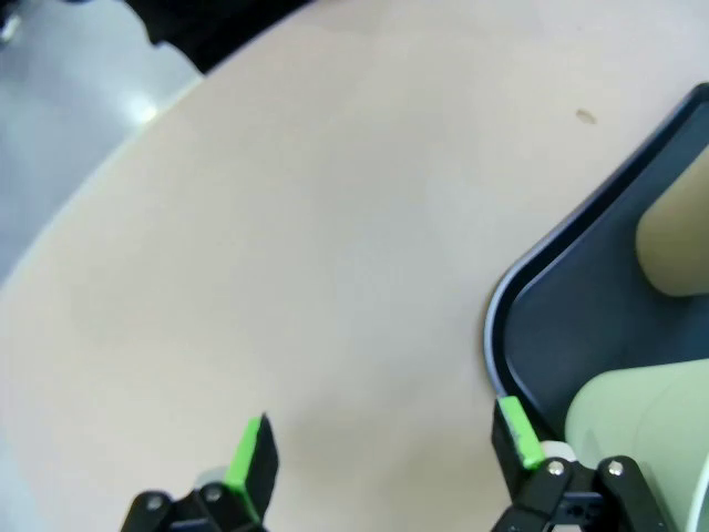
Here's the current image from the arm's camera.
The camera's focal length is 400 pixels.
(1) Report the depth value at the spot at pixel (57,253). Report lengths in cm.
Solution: 31.2 cm
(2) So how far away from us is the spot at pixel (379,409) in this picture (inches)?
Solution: 9.2 in
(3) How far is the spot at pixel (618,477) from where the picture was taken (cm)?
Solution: 7.4 cm
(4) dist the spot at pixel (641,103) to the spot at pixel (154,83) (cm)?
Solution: 163.8 cm
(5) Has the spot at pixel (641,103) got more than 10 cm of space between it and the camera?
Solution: yes
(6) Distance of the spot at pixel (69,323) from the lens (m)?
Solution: 0.294 m
